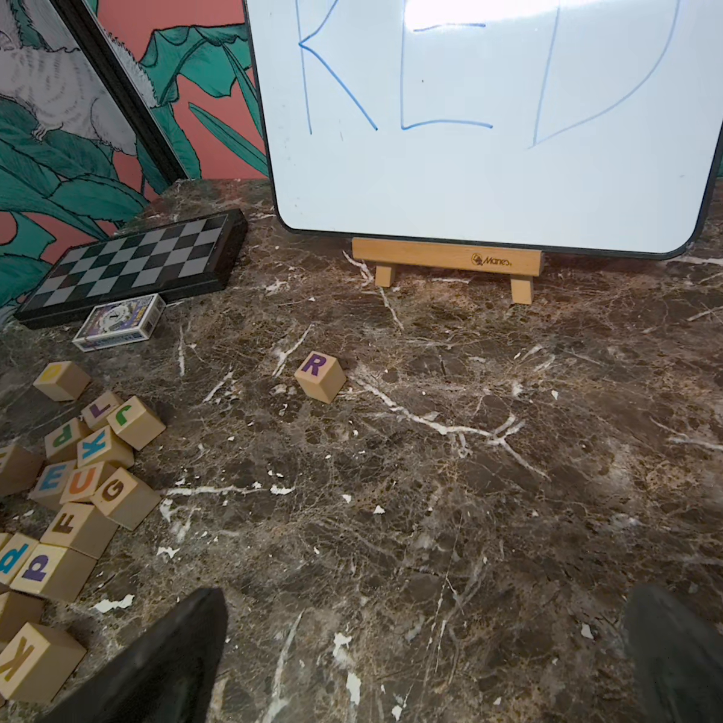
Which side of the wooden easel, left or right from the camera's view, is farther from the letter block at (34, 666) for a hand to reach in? right
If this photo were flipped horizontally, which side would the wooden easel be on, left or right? left
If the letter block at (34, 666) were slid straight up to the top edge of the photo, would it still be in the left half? yes
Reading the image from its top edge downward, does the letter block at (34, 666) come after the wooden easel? yes
